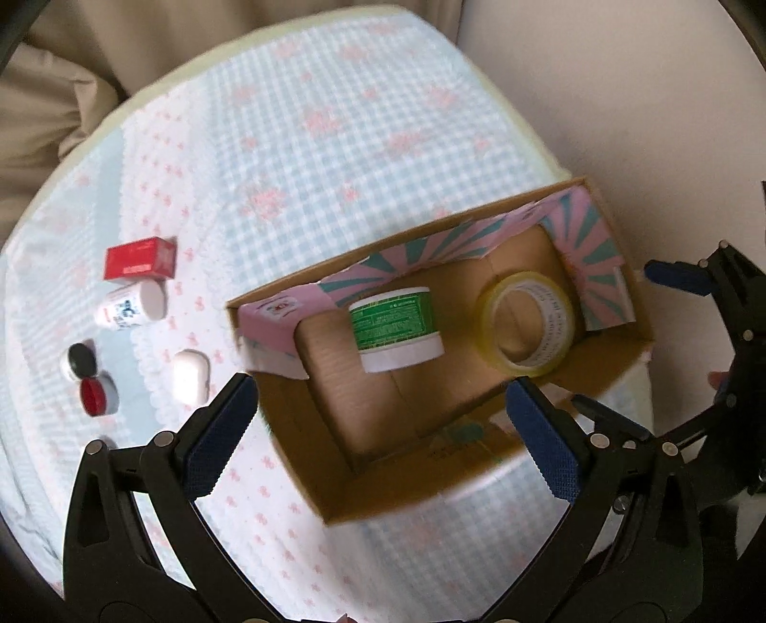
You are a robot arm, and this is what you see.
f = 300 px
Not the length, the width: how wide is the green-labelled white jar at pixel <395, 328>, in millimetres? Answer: I'd say 52 millimetres.
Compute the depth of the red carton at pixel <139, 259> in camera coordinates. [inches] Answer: Estimated at 8.1 inches.
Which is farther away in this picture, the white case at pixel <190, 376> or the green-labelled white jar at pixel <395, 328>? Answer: The white case, it's more distant.
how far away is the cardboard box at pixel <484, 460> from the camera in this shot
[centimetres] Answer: I'd estimate 14.6 centimetres.
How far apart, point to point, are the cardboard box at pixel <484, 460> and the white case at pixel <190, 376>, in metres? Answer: ~0.244 metres
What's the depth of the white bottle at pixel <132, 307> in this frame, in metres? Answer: Depth: 0.207 metres.
